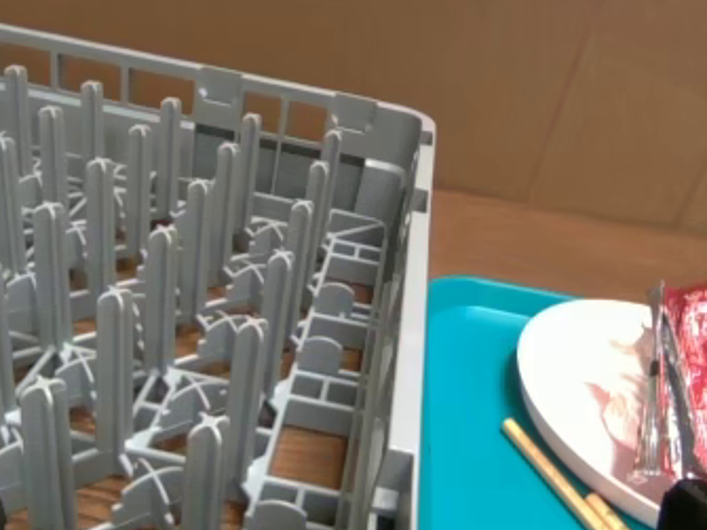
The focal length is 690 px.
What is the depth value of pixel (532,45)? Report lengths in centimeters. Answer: about 55.4 centimeters
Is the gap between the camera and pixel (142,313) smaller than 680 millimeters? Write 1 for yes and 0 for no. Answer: 1
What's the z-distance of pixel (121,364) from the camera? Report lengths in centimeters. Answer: about 25.7 centimeters
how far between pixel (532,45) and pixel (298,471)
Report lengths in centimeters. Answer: about 40.2 centimeters
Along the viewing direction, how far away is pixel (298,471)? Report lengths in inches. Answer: about 12.1 inches
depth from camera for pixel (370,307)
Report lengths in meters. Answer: about 0.401 meters
